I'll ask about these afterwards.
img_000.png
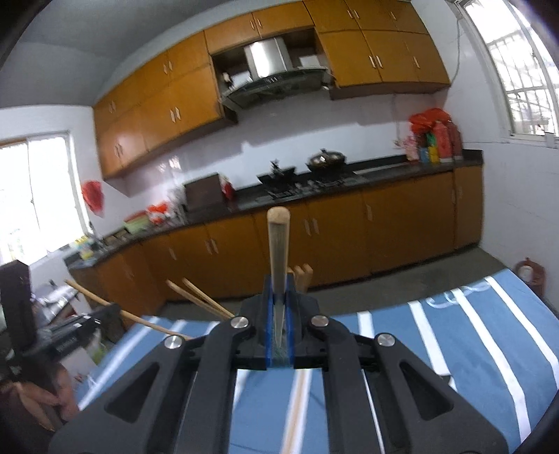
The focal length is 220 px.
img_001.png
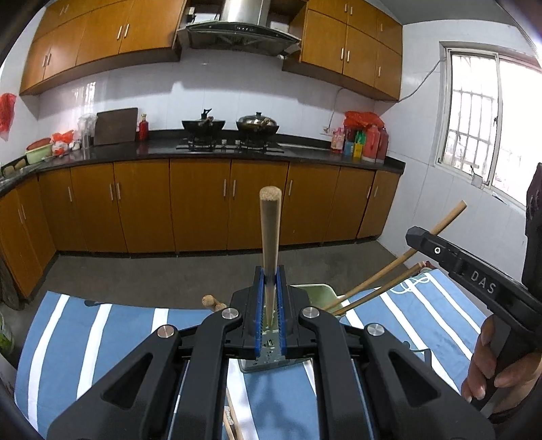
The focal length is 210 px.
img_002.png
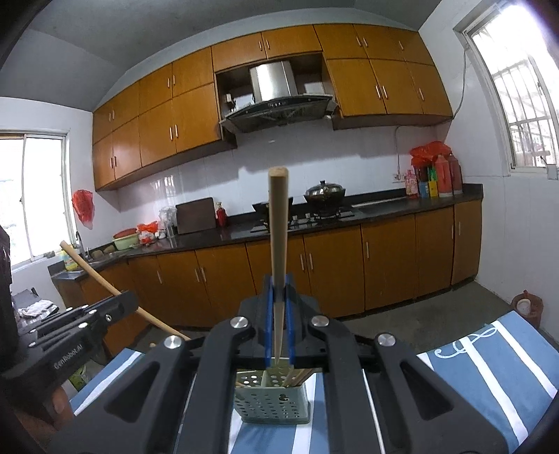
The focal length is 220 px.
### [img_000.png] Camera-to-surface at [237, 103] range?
Around 1.56 m.

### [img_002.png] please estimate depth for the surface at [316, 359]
Approximately 0.06 m.

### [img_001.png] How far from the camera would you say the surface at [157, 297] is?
About 1.05 m from the camera.

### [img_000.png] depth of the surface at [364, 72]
About 1.22 m from the camera.

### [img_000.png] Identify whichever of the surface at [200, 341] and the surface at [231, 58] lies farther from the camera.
The surface at [231, 58] sits farther back.

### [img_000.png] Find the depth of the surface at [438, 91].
It's about 1.32 m away.

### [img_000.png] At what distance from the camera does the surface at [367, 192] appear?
Roughly 1.32 m from the viewpoint.

